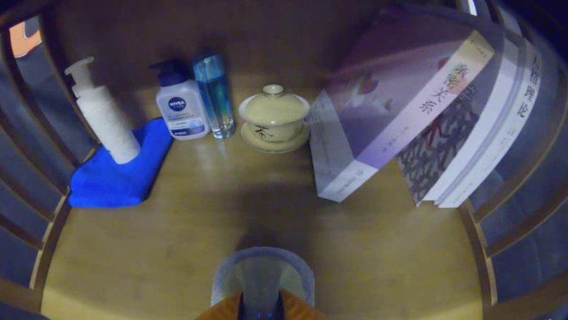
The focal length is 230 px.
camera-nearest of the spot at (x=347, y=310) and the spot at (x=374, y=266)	the spot at (x=347, y=310)
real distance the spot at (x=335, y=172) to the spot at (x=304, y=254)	3.6 in
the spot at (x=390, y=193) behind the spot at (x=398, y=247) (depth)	1.9 in
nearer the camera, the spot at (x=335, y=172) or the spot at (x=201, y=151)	the spot at (x=335, y=172)
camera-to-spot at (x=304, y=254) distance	7.5 in
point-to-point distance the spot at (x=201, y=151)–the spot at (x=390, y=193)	9.5 in
